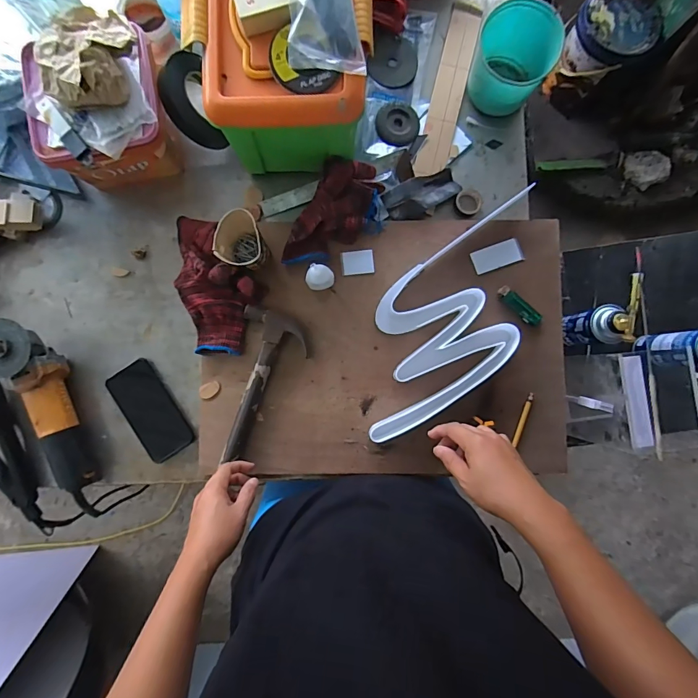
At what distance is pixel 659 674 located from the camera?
32.5 cm

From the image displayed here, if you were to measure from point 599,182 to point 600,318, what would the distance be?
0.880m

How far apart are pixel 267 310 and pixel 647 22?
4.341ft

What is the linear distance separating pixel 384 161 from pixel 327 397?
0.405 metres

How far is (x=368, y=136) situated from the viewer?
0.690 meters

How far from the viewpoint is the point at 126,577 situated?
1249 mm

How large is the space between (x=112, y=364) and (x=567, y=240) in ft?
4.848

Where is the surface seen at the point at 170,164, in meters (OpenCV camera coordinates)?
(-0.304, -0.315, 0.688)

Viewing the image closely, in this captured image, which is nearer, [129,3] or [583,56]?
[129,3]

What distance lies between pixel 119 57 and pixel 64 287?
0.370 m

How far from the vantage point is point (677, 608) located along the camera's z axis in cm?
136.0

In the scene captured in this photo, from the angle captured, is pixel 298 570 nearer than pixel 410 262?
Yes

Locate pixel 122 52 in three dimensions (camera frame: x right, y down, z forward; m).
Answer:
(-0.317, -0.415, 0.565)

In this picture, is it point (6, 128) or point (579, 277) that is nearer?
point (6, 128)

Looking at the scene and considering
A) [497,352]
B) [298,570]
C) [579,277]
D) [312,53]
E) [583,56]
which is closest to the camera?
[298,570]

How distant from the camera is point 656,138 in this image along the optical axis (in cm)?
133.1

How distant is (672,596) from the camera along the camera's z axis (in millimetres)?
1363

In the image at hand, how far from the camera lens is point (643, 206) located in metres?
1.321

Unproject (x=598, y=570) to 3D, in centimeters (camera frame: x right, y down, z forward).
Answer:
(23.4, 20.7, 38.2)

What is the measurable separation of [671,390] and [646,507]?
87.4 centimetres

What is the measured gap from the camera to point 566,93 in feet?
4.120

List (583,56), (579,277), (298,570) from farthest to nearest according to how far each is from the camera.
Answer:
(583,56) → (579,277) → (298,570)

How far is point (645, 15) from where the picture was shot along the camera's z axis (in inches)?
43.08
